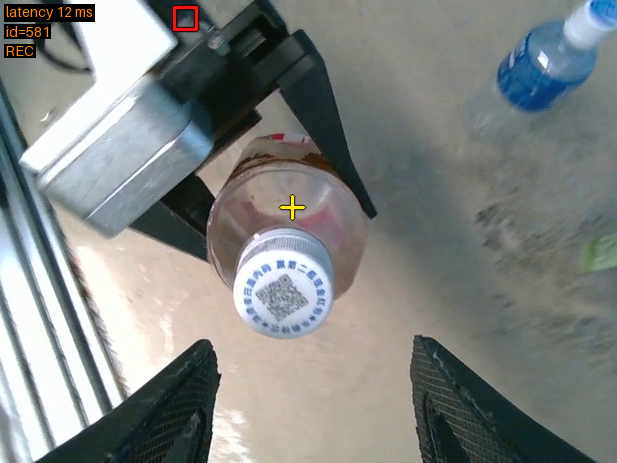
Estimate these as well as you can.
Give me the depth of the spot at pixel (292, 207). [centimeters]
14.4
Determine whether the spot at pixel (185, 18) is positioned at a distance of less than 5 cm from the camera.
No
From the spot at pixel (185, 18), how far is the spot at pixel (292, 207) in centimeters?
7.1
